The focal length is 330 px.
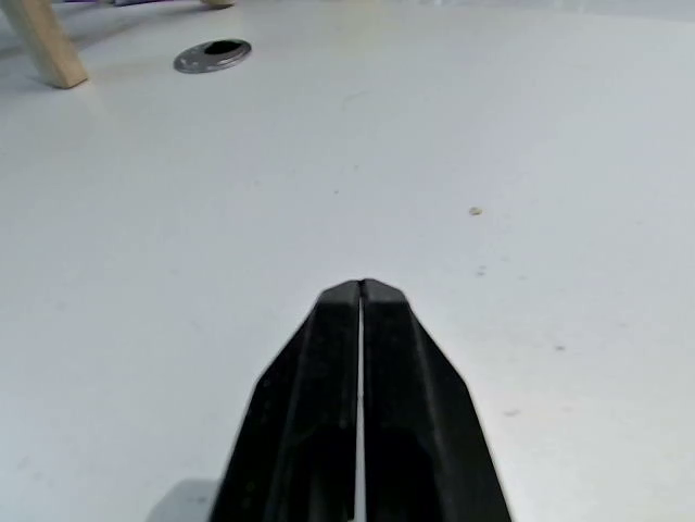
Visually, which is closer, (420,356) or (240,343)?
(420,356)

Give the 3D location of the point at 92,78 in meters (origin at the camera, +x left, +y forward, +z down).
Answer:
(0.201, 0.254, -0.155)

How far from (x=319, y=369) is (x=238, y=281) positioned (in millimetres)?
72

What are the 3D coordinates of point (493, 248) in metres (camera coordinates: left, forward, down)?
(-0.054, 0.124, -0.011)

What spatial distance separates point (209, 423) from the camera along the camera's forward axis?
9.4 cm

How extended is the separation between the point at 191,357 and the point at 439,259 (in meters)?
0.092

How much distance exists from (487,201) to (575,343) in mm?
65

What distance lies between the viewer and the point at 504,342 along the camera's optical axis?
0.102 meters

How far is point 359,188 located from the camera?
0.151 meters

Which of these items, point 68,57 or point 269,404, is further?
point 68,57

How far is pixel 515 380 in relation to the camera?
9.5 centimetres

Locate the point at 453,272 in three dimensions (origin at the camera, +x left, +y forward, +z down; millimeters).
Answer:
(-37, 119, -2)

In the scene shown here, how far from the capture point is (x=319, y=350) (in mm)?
68

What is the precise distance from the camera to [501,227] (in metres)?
0.130

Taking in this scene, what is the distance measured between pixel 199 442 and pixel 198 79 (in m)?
0.244

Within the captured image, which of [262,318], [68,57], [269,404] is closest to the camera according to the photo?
[269,404]

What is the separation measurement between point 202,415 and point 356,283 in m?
0.059

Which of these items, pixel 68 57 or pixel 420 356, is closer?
pixel 420 356

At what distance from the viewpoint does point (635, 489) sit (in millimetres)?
77

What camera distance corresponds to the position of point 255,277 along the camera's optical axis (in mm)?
125

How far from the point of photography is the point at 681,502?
0.242 ft

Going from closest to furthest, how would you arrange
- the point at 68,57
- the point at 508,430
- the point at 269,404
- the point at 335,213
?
1. the point at 269,404
2. the point at 508,430
3. the point at 335,213
4. the point at 68,57
